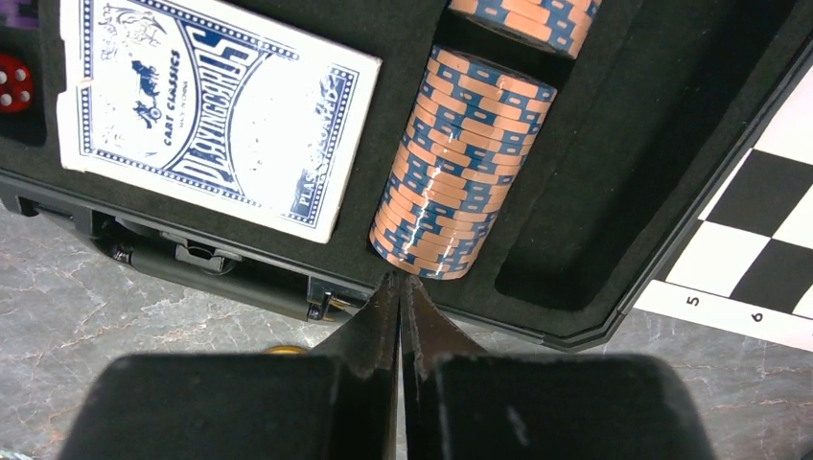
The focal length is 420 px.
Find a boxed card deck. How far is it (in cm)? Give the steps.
Position in the image: (206, 115)
Endpoints: (67, 62), (356, 148)
Size in pixels = √((356 - 67)² + (148 - 62)²) = 302 px
Physical size ≈ 9.0 cm
Depth = focal length × physical size / size in pixels = 420 × 9.0 / 302 = 12.5 cm
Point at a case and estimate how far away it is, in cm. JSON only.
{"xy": [614, 230], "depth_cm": 16.4}
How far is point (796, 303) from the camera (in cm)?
22.2
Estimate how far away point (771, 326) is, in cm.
22.9
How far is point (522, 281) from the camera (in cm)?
17.6
